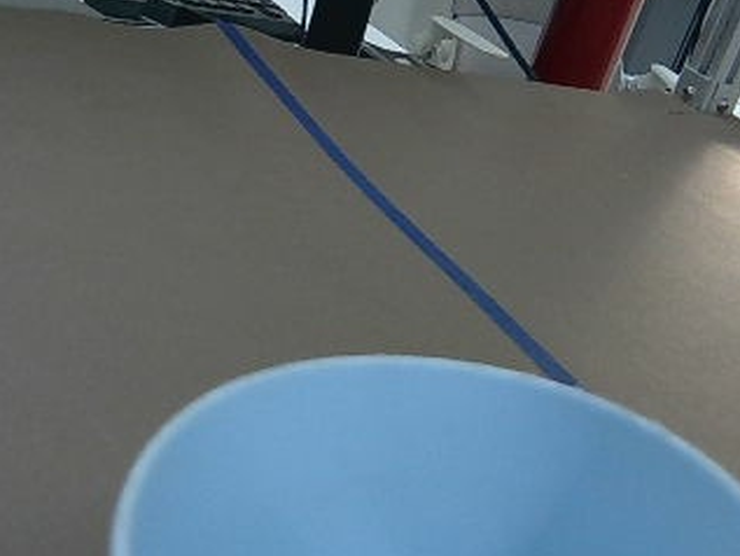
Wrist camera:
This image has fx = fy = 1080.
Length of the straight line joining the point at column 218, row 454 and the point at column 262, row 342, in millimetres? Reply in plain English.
146 millimetres

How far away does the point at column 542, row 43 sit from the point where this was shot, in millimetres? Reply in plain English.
Depth: 840 millimetres.

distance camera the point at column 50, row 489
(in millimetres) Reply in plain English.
The depth is 245 millimetres.

